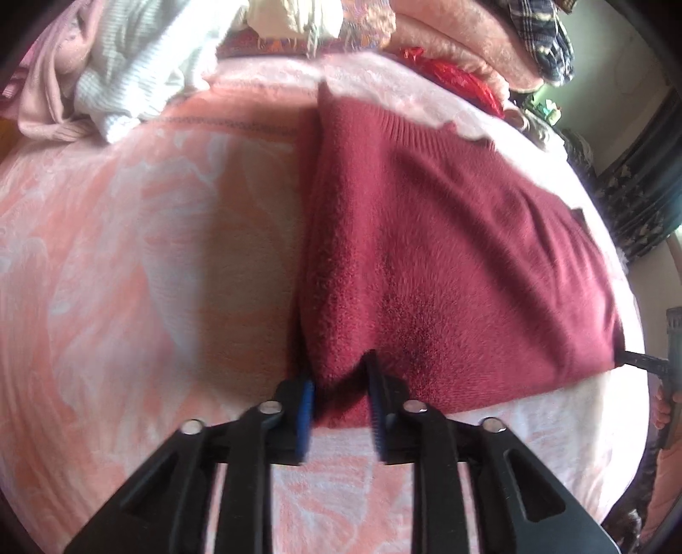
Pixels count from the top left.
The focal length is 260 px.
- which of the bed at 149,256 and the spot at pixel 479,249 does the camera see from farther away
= spot at pixel 479,249
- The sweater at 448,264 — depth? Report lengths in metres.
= 0.162
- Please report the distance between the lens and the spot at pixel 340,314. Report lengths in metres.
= 0.117
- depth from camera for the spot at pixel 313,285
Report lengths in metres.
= 0.123
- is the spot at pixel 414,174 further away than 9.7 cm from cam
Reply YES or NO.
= YES
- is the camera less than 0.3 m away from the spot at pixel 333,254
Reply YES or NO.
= YES
